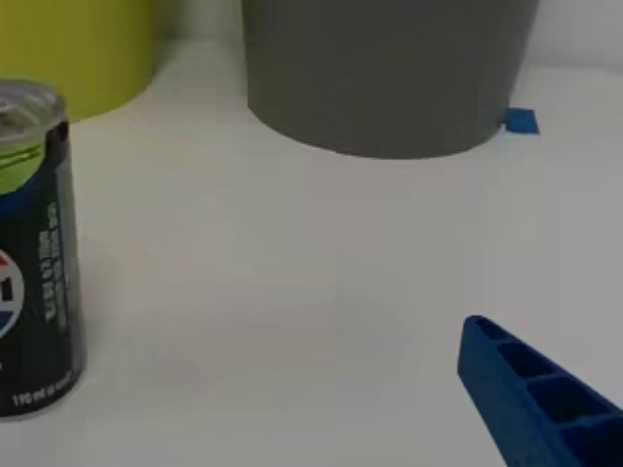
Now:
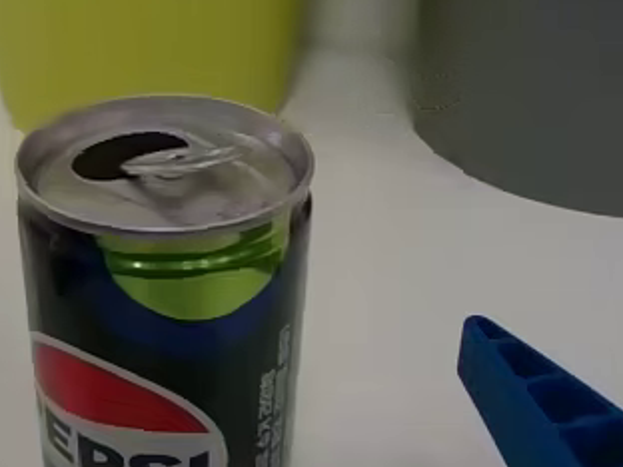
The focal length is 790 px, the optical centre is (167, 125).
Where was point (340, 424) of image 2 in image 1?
[139, 295]
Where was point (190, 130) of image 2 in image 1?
[2, 96]
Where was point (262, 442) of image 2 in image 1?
[46, 275]
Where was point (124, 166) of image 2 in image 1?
out of view
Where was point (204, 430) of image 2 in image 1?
[6, 263]
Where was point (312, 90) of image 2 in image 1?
[173, 72]
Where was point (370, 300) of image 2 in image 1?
[179, 221]
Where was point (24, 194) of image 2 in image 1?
out of view
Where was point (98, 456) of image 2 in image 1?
out of view
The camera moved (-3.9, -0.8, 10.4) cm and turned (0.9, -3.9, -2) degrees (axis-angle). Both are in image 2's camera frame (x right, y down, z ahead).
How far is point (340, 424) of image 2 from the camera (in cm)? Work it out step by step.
In image 1: (139, 295)
Lens distortion: small
Corrected for the turn = (139, 295) rotated by (-0.9, 3.9, 2) degrees = (187, 308)
Shift in x = 187 − 340 = -153 px
Pixels from centre = 187 − 167 = 20 px
Depth = (focal length × move right − pixels from centre × move ahead) / shift = (790 × (-3.9) − 20 × 10.4) / (-153) = (-3081 − 208) / (-153) = -3289 / (-153) = 21.5 cm
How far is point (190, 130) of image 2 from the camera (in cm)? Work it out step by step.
In image 1: (2, 96)
Lens distortion: small
Corrected for the turn = (2, 96) rotated by (-0.9, 3.9, 2) degrees = (58, 104)
Shift in x = 58 − 190 = -132 px
Pixels from centre = 58 − 167 = -109 px
Depth = (focal length × move right − pixels from centre × move ahead) / shift = (790 × (-3.9) − (-109) × 10.4) / (-132) = (-3081 − (-1133.6)) / (-132) = -1947.4 / (-132) = 14.8 cm
